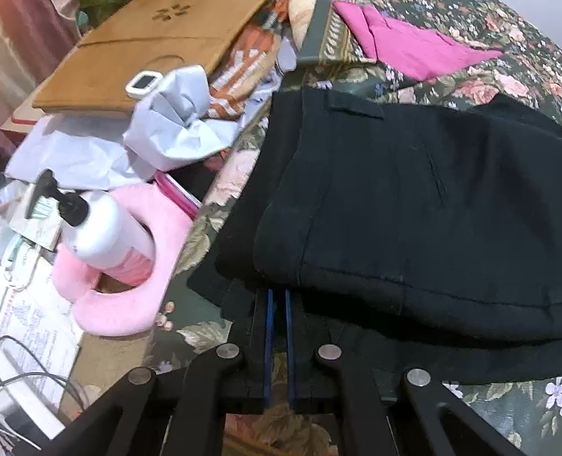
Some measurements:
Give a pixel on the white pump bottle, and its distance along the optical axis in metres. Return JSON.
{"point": [103, 227], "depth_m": 0.218}

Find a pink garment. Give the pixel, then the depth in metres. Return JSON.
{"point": [410, 46], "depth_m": 0.333}

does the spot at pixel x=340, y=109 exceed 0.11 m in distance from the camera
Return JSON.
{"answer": true}

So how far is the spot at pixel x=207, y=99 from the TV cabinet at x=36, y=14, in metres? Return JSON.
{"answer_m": null}

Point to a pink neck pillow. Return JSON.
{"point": [126, 296]}

